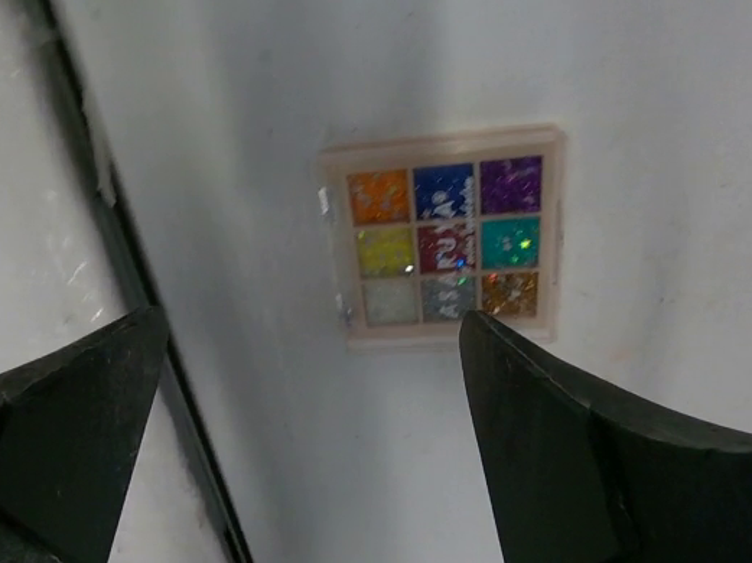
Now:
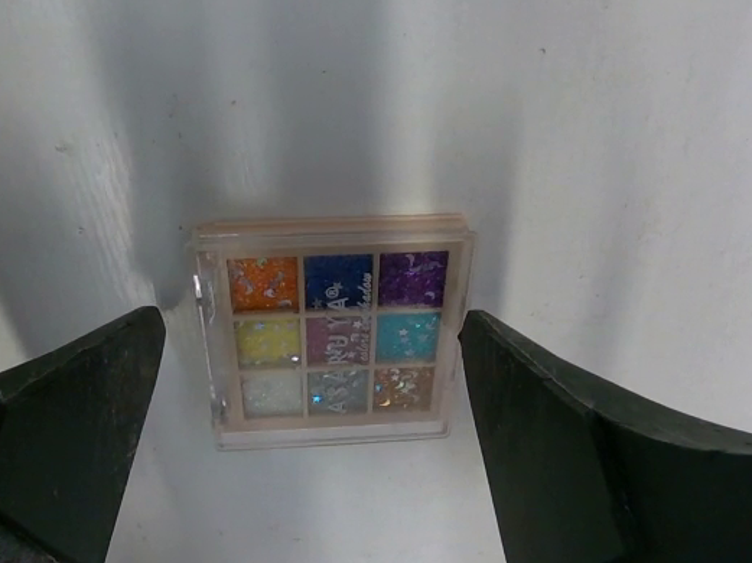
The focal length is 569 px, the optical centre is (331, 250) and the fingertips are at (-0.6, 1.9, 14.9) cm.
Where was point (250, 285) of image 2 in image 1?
[368, 198]
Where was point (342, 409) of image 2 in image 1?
[454, 313]
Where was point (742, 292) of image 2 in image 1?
out of view
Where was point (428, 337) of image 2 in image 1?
[530, 242]
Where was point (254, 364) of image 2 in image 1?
[374, 274]
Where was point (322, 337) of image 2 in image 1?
[432, 245]
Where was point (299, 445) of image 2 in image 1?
[417, 350]
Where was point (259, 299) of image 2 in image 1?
[375, 211]
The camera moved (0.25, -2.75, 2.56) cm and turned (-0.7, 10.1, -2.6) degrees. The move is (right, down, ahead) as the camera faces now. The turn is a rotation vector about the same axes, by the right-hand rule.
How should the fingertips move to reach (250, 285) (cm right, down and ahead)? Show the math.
Match in image 1: (368, 198)
Lens distortion: small
With the camera's turn undone = (368, 198) rotated by (0.7, -10.1, 2.6) degrees = (270, 190)
Parallax in y = 190 - 285 = -95 px
Pixels from centre = 190 - 250 = -60 px
Depth = (focal length * move down - pixels from centre * move ahead) / parallax = (569 * (-2.75) - (-60) * 2.56) / (-95) = (-1564.75 - (-153.6)) / (-95) = -1411.15 / (-95) = 14.9 cm
Right of the camera = (x - centre x) * depth / focal length = (250 - 331) * 14.9 / 569 = -2.1 cm
Down from the camera = (y - centre y) * depth / focal length = (285 - 250) * 14.9 / 569 = 0.9 cm
From the fingertips = (right, down, depth) - fingertips = (-2.1, 0.9, 14.9) - (-0.6, 1.9, 14.9) = (-1.5, -1.0, 0.0) cm
Between the fingers? maybe
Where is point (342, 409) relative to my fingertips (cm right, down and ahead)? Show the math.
Match in image 1: (454, 313)
Lens distortion: small
With the camera's turn undone = (454, 313) rotated by (0.7, -10.1, 2.6) degrees = (349, 308)
Parallax in y = 308 - 409 = -101 px
Pixels from centre = 308 - 250 = 58 px
Depth = (focal length * move down - pixels from centre * move ahead) / parallax = (569 * (-2.75) - 58 * 2.56) / (-101) = (-1564.75 - 148.48) / (-101) = -1713.23 / (-101) = 17.0 cm
Right of the camera = (x - centre x) * depth / focal length = (342 - 331) * 17.0 / 569 = 0.3 cm
Down from the camera = (y - centre y) * depth / focal length = (409 - 250) * 17.0 / 569 = 4.8 cm
From the fingertips = (right, down, depth) - fingertips = (0.3, 4.8, 17.0) - (-0.6, 1.9, 14.9) = (0.9, 2.9, 2.1) cm
Between the fingers? no
